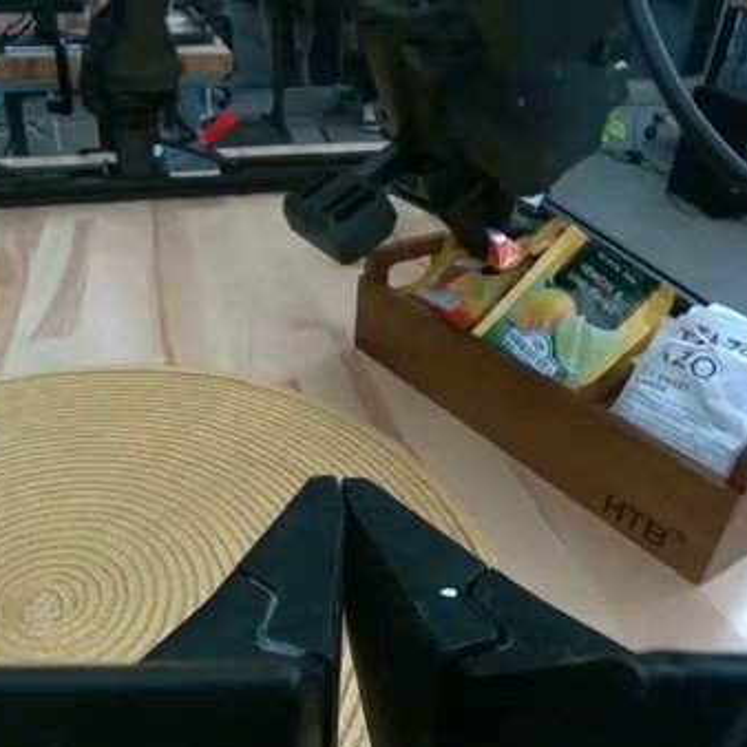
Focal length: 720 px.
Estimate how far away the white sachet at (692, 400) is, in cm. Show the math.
Real size ≈ 4.5 cm
Edge pixels: (668, 443), (724, 347)
Apparent size = √((724 − 668)² + (443 − 347)²) = 111 px
Depth = focal length × real size / apparent size = 720 × 4.5 / 111 = 29.2 cm
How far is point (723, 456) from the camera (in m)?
0.272
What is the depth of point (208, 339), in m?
0.473
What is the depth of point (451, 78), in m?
0.305
